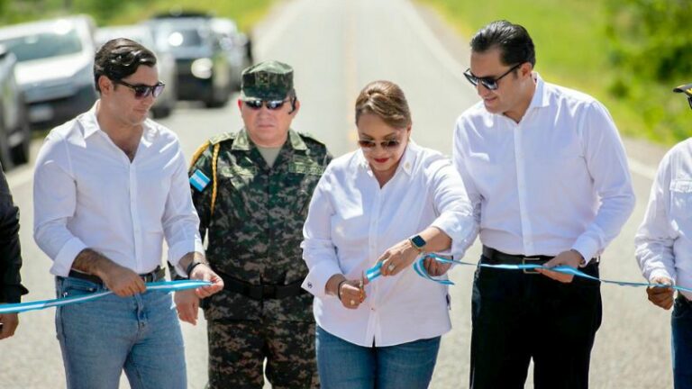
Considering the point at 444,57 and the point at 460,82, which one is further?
the point at 444,57

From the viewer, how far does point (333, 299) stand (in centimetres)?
841

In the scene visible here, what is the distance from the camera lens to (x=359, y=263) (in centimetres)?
828

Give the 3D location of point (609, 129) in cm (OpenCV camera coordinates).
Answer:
(110, -27, 843)

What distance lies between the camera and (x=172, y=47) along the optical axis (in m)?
44.8

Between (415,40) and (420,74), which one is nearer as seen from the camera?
(420,74)

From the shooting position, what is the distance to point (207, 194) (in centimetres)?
960

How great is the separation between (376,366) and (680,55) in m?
45.5

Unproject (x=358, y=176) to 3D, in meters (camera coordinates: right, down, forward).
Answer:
(0.05, -0.07, 8.36)

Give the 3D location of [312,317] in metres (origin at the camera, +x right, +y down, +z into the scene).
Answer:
(-0.16, 0.59, 9.72)

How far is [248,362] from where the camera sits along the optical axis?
963 cm

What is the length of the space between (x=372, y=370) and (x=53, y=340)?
6.46 meters

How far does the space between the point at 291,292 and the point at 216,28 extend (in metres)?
43.6

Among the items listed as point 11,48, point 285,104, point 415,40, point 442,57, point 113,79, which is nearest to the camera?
point 113,79

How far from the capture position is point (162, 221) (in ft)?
27.8

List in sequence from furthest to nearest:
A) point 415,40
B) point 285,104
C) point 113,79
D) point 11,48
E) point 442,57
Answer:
point 415,40 > point 442,57 > point 11,48 > point 285,104 > point 113,79

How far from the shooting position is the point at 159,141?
27.2 ft

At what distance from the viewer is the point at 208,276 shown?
828 centimetres

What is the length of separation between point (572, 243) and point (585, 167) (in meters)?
0.33

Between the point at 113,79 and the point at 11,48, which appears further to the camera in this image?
the point at 11,48

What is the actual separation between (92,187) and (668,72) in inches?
1883

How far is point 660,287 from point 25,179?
17.8m

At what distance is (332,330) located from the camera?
329 inches
